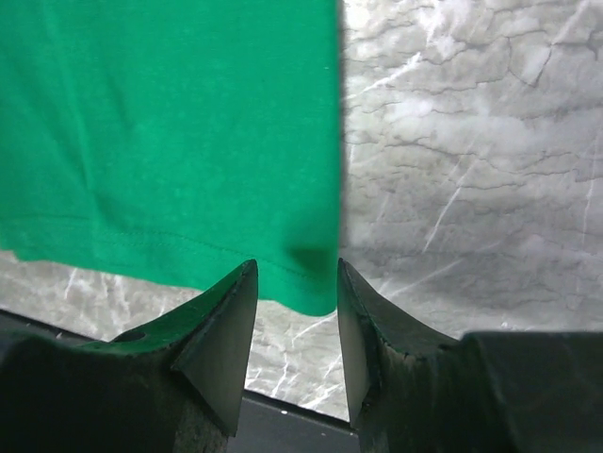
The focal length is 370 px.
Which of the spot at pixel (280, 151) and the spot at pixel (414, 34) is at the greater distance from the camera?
spot at pixel (280, 151)
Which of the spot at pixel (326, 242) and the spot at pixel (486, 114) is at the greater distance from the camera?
spot at pixel (326, 242)
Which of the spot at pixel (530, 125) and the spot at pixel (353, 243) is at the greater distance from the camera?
spot at pixel (353, 243)
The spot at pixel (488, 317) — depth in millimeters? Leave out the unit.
159
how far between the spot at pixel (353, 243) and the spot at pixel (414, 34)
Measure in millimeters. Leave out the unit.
84
